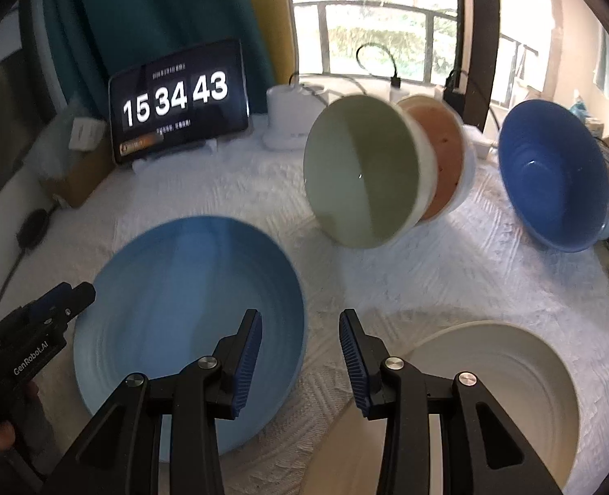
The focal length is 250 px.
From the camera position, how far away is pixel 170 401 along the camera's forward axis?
0.201 ft

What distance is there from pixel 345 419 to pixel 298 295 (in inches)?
3.21

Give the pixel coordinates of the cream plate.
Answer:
[507, 375]

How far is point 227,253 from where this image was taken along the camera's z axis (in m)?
0.198

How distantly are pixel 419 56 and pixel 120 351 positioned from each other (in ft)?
6.850

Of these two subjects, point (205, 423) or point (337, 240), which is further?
point (337, 240)

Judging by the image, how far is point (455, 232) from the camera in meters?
0.207

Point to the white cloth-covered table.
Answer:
(263, 195)

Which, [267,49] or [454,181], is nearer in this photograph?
[454,181]

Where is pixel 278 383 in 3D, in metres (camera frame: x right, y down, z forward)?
(-0.015, 0.080, 0.131)

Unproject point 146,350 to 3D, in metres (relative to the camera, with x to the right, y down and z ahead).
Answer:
(-0.120, 0.078, 0.151)

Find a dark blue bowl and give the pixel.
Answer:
(556, 175)

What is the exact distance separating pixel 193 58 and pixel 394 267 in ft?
1.342

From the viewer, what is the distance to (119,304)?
0.566 feet

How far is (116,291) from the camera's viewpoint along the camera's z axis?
0.175 meters

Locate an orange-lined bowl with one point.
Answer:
(446, 155)

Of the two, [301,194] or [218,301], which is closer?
[218,301]

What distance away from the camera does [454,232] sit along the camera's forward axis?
0.207m

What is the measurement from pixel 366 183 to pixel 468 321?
0.153m

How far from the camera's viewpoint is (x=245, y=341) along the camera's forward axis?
0.294 feet

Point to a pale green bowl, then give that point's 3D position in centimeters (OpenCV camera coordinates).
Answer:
[365,171], at (5.8, -7.3, 22.9)

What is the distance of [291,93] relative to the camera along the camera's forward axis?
30.0 centimetres

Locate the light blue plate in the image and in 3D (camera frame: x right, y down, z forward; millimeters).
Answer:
(190, 309), at (-87, 47, 173)
